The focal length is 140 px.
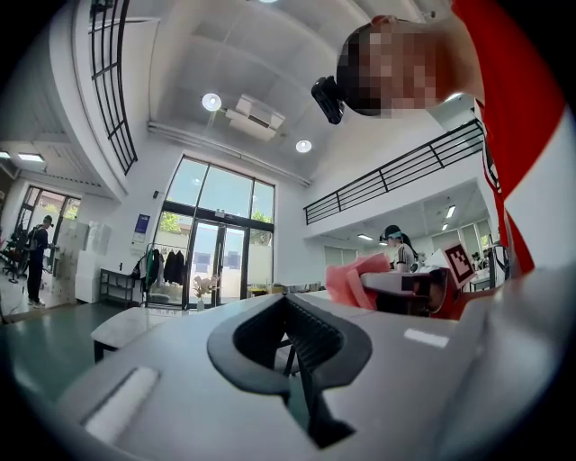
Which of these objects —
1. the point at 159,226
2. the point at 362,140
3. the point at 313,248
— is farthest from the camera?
the point at 313,248

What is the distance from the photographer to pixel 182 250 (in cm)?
289.3

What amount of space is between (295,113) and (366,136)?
7.975ft

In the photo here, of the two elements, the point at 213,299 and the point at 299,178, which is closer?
the point at 213,299

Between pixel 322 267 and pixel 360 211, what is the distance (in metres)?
2.752

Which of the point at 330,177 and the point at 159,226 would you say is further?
the point at 330,177

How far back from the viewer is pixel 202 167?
3747 mm

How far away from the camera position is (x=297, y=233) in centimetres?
489.1

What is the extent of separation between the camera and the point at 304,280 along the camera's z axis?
451.5 centimetres

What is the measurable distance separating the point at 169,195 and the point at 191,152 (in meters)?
1.529

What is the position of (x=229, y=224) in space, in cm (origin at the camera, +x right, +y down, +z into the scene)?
(-160.6, -9.3, 380.7)

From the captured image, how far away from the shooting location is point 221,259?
3.467m

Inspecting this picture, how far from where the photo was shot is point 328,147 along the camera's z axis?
475.5 cm

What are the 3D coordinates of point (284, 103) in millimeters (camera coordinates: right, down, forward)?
(-7, -3916, 3424)

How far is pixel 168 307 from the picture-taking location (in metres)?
2.359

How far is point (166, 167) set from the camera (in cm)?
286.9

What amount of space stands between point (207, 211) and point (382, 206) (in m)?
4.604
